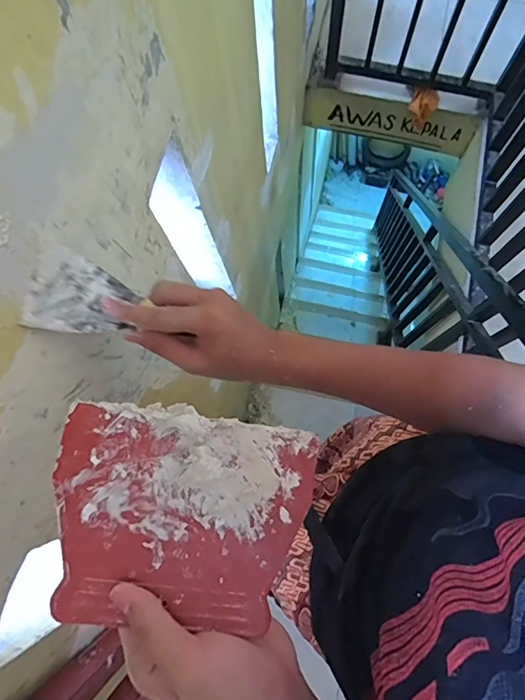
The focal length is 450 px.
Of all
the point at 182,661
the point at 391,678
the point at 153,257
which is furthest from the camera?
the point at 153,257

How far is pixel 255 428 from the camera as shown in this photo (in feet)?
1.07

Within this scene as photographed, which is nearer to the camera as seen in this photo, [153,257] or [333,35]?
[153,257]

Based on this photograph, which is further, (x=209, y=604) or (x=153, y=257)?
(x=153, y=257)

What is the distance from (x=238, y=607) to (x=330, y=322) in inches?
81.35

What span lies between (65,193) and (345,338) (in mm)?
2034

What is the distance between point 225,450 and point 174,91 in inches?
16.08

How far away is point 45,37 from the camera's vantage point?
29.3 centimetres

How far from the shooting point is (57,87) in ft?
1.03

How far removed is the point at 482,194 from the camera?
128.3 cm

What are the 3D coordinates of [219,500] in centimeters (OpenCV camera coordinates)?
(-2.8, 10.1, 31.4)

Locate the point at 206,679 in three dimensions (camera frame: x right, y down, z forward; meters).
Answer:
(-0.031, 0.189, 0.274)

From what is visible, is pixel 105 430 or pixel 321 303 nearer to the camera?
pixel 105 430

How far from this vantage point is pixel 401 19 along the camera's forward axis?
1.47 meters

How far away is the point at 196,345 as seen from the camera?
42.9cm

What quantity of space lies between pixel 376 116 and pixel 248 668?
163.0 cm

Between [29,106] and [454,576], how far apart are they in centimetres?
41.4

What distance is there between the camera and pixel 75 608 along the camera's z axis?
29.9cm

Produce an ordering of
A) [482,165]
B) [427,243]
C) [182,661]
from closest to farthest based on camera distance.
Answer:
[182,661] < [482,165] < [427,243]

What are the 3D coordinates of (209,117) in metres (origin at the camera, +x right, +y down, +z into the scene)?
(-0.073, -0.329, 0.624)

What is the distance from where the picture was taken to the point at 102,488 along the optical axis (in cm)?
31.3

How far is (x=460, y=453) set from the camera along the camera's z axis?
42.4cm

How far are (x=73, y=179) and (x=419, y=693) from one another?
42.7cm
